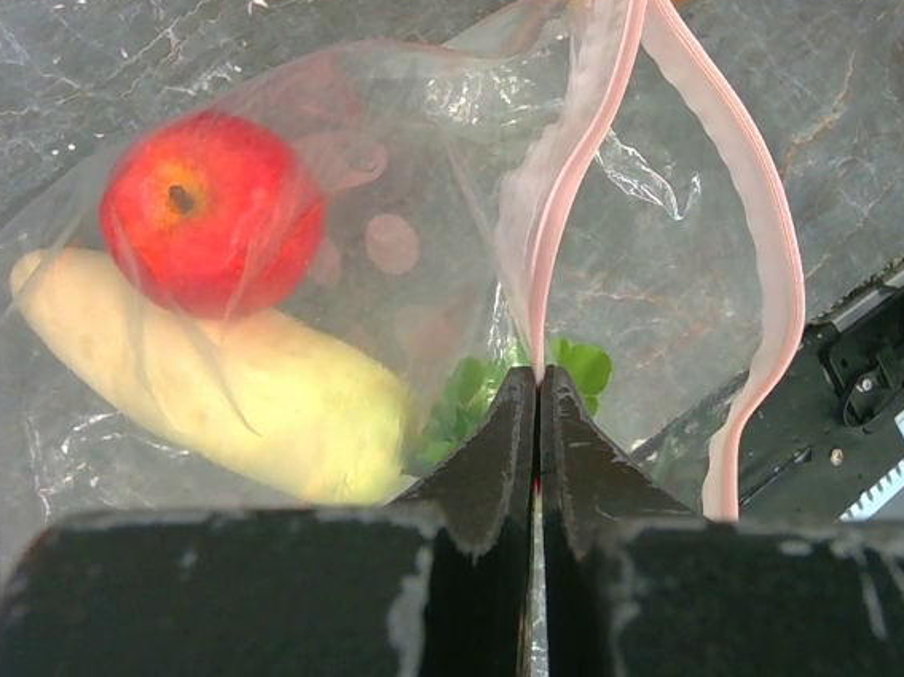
Going by the picture, should the red apple be shifted right or left to make it less off-centre? Answer: Right.
Turn this picture through a half turn: is the red apple then on the left or right of it? Answer: Right.
